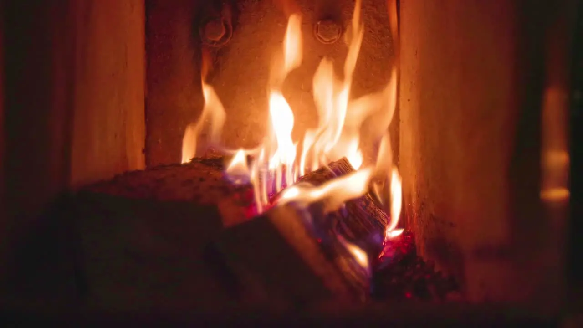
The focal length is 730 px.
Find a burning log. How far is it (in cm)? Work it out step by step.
Pixel: (155, 234)
Edge pixels: (80, 269), (251, 190)
Size in the image = sqrt((251 - 80)^2 + (269 - 190)^2) = 188 px
Actual size: about 11.8 cm
Depth = focal length * actual size / size in the image = 730 * 11.8 / 188 = 45.8 cm
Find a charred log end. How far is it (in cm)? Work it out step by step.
Pixel: (288, 261)
Edge pixels: (219, 238), (368, 290)
Size in the image = sqrt((368 - 219)^2 + (290 - 238)^2) = 158 px
Actual size: about 9.5 cm
Depth = focal length * actual size / size in the image = 730 * 9.5 / 158 = 43.9 cm
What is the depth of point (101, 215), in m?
0.469
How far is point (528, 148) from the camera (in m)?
0.419
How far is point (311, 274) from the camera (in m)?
0.436
